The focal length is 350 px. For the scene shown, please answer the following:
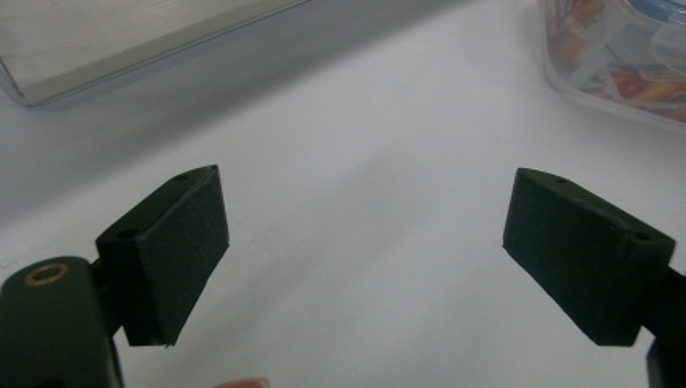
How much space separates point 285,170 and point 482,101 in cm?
13.0

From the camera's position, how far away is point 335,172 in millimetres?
177

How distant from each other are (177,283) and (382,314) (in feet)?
0.32

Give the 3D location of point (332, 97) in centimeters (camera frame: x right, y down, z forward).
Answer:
(-0.6, -5.4, 19.5)

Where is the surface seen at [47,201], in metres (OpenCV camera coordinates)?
(-0.125, 0.003, 0.147)

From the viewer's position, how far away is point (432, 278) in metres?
0.16

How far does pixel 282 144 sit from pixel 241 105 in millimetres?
31

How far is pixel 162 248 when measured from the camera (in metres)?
0.07

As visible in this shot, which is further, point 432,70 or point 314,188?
point 432,70

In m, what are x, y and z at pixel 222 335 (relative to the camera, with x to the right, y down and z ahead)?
(-0.048, 0.056, 0.138)

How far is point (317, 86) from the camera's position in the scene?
0.20 m

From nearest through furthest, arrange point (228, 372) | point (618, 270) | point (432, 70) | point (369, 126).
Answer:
point (618, 270) < point (228, 372) < point (369, 126) < point (432, 70)

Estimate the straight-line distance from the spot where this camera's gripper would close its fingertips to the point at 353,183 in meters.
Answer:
0.07

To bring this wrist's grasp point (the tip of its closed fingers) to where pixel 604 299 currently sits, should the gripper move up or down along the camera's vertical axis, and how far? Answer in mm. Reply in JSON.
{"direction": "down", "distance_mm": 27}

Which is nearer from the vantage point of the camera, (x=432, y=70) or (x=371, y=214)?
(x=371, y=214)

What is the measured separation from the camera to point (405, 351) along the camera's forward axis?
0.484 feet

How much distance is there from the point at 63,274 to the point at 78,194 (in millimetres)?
107

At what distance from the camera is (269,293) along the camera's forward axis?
148mm

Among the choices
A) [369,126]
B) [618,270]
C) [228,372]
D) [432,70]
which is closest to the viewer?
[618,270]

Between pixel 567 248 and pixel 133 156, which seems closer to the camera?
pixel 567 248

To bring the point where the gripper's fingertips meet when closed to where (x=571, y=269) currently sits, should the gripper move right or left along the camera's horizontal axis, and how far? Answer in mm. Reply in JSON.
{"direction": "right", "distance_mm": 49}

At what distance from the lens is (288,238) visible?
0.16 m

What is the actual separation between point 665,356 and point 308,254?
120 mm

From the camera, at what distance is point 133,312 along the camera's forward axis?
71 millimetres

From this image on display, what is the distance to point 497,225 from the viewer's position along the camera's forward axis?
18.0 centimetres

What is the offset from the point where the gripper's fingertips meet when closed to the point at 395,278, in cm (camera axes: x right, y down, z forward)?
(1.9, 4.3, 5.2)

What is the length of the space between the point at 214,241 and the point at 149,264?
2.7 centimetres
